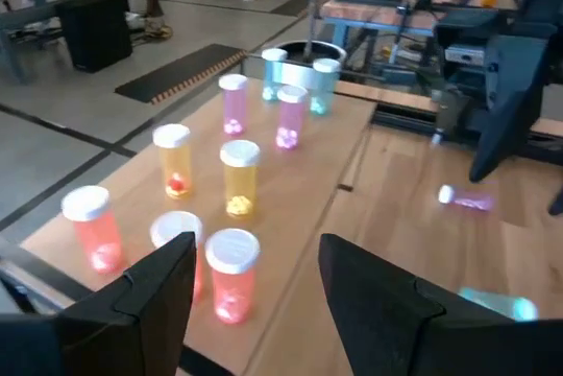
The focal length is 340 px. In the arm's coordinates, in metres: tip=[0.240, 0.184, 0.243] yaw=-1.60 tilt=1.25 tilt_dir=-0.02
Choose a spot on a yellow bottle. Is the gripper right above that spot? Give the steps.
Yellow bottle: pixel (170, 135)
Where the gripper would land: below the image
Gap right in the image ~ -0.062 m
Gap up in the image ~ 0.163 m
Image right, in the arm's axes = (cos(yaw), sin(yaw)) = (cos(-1.60), sin(-1.60)) = (-0.029, -1.000)
Image up, in the arm's axes = (-sin(yaw), cos(yaw)) = (1.000, -0.029)
Move = gap right * image right + gap up * image up = -0.062 * (-0.029, -1.000) + 0.163 * (1.000, -0.029) = (0.165, 0.057) m
Goal = tip + move = (0.240, 0.184) + (0.165, 0.057) = (0.405, 0.241) m
Distance to move = sqrt(0.165**2 + 0.057**2) = 0.175 m
Lined up (within 0.02 m)? 0.175 >= 0.02, so no
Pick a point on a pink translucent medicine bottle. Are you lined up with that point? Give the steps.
Pink translucent medicine bottle: pixel (233, 244)
Where the gripper would land: below the image
Gap right in the image ~ -0.011 m
Gap up in the image ~ 0.049 m
Image right, in the arm's axes = (cos(yaw), sin(yaw)) = (cos(-1.60), sin(-1.60)) = (-0.029, -1.000)
Image up, in the arm's axes = (-sin(yaw), cos(yaw)) = (1.000, -0.029)
Move = gap right * image right + gap up * image up = -0.011 * (-0.029, -1.000) + 0.049 * (1.000, -0.029) = (0.049, 0.010) m
Goal = tip + move = (0.240, 0.184) + (0.049, 0.010) = (0.289, 0.194) m
Distance to move = sqrt(0.049**2 + 0.010**2) = 0.050 m
Lined up (within 0.02 m)? 0.050 >= 0.02, so no
